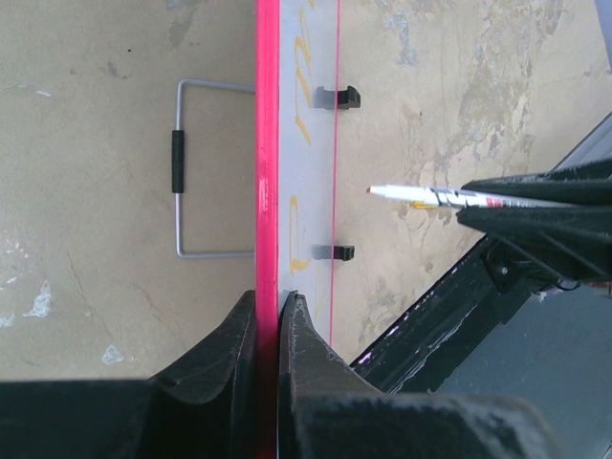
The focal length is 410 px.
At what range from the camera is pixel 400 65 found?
1.470 feet

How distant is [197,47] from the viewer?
0.35m

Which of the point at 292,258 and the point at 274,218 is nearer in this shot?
the point at 274,218

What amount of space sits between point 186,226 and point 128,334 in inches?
4.09

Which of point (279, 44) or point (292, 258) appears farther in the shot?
point (292, 258)

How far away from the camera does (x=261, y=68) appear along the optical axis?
0.345 ft

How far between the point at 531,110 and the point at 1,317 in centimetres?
63.2

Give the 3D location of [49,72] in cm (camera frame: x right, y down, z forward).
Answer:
(-19.1, -11.7, 29.8)

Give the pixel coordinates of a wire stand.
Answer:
(178, 163)

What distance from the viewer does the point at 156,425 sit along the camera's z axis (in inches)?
1.52

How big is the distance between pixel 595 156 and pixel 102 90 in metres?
0.68

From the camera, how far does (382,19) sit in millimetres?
431

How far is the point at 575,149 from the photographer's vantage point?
61.1cm

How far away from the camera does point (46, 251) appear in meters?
0.31

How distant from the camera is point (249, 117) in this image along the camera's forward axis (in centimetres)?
37.3

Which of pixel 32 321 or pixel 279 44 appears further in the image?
pixel 32 321

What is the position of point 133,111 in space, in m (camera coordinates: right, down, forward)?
(-0.140, -0.095, 0.327)

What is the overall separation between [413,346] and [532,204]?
1.041 feet
